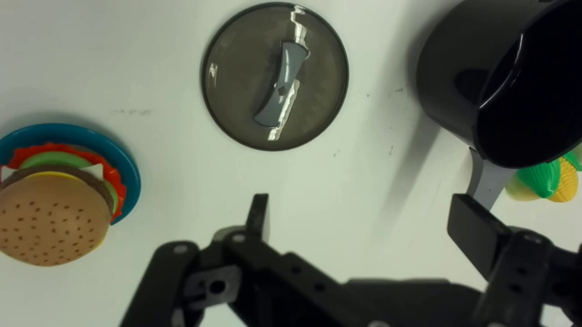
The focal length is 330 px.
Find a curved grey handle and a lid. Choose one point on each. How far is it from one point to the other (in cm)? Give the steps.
Curved grey handle: pixel (293, 52), depth ≈ 24.3 cm
Lid: pixel (275, 64), depth ≈ 24.6 cm
Difference in the image plane ≈ 1.5 cm
Depth difference = 24.6 − 24.3 = 0.3 cm
Straight-line distance = √(difference in the image plane² + depth difference²) = √(1.5² + 0.3²) = 1.5 cm
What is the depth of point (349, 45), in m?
0.253
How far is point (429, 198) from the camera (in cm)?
34.8
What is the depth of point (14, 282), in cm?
29.2
